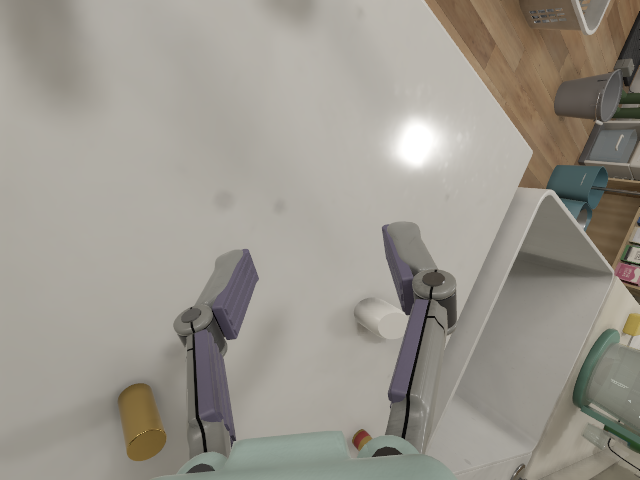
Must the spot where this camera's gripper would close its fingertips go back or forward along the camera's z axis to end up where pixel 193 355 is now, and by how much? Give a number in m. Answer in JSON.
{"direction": "back", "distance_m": 0.037}

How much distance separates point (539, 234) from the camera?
0.743 meters

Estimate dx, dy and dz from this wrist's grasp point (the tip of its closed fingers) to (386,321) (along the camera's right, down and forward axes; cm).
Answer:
(6.5, 6.6, 20.0)

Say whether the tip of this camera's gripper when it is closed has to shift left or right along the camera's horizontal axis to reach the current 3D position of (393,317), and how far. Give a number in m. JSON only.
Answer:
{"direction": "right", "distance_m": 0.072}

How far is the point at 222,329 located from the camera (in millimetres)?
114

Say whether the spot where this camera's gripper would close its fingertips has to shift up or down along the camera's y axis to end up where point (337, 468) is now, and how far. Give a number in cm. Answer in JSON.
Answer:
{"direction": "down", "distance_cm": 2.3}

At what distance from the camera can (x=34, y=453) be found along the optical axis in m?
0.212

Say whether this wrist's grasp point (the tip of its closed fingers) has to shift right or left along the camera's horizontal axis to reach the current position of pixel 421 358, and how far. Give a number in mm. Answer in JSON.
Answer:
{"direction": "right", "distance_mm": 24}

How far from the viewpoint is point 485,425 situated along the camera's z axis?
2.844ft

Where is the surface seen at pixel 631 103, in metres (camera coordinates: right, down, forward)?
(2.359, -1.034, 2.616)

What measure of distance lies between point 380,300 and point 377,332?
0.119 ft

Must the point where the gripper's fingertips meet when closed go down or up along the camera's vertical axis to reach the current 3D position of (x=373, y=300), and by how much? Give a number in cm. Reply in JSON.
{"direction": "down", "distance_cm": 5.0}

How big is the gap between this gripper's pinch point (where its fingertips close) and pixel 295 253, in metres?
0.157

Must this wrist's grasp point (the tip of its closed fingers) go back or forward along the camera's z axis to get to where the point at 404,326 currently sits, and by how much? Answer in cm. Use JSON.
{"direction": "forward", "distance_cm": 22.0}

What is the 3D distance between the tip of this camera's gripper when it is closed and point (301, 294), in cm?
17.6

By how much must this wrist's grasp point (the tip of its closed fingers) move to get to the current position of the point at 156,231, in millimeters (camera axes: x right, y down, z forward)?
(-102, -17, 89)

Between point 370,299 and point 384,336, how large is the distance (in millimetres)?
38

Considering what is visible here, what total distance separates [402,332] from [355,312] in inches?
2.10

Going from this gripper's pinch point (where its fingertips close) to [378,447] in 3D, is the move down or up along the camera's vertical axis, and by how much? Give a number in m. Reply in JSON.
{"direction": "down", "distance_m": 0.025}

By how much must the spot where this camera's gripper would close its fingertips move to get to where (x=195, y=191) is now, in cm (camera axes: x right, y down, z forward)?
(-8.0, -4.3, 9.6)
